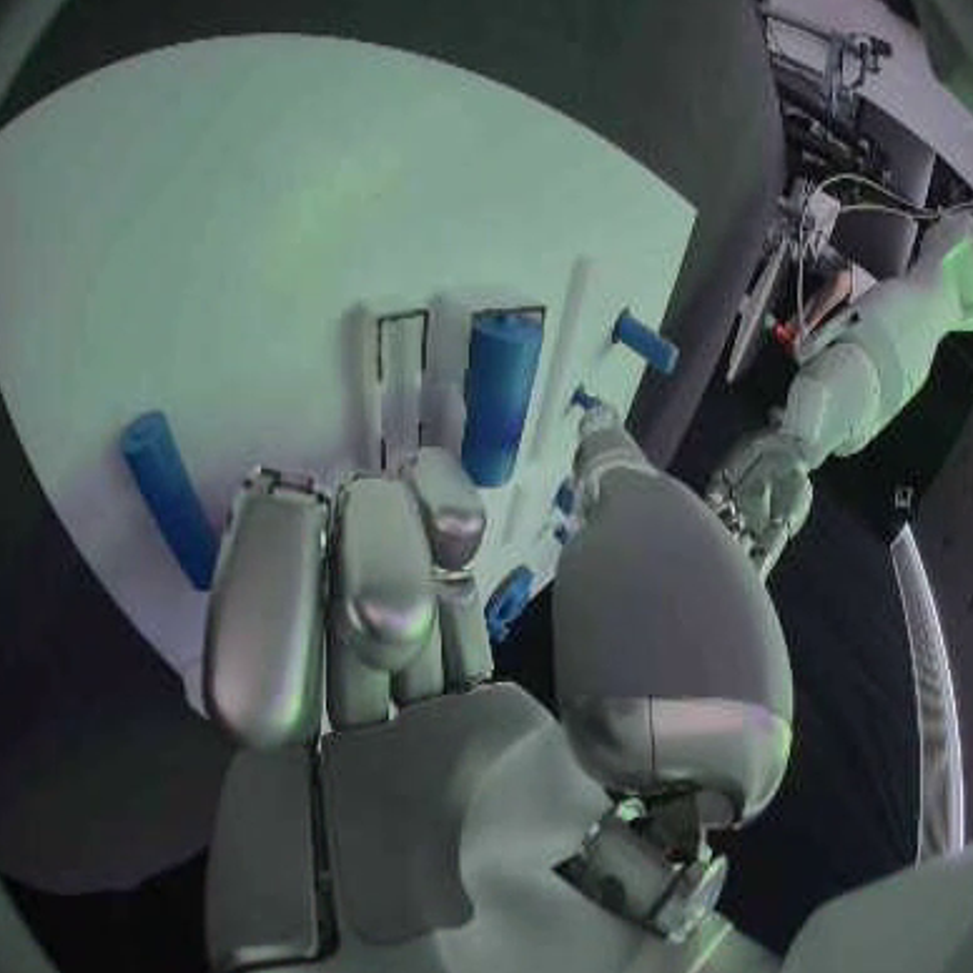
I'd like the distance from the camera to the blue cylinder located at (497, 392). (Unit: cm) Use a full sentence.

The blue cylinder located at (497, 392) has a depth from the camera of 12.7 cm.

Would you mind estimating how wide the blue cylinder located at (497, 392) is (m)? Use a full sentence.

For the blue cylinder located at (497, 392), the width is 0.026 m.

